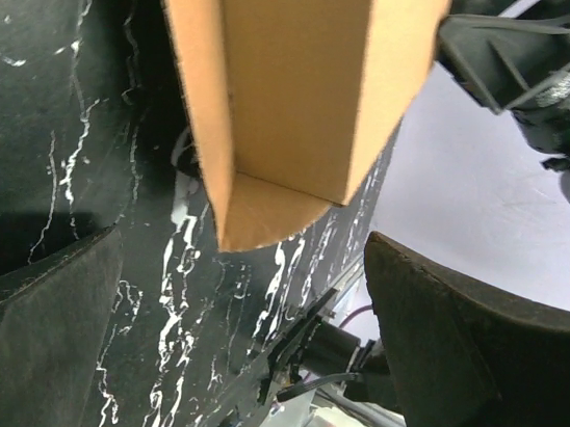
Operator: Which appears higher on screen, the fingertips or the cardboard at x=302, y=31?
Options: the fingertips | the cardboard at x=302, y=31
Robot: the cardboard at x=302, y=31
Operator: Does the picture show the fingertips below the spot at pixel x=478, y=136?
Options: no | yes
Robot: yes
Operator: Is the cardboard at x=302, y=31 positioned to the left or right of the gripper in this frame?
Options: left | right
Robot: right
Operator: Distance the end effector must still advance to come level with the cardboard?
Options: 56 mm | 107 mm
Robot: 56 mm
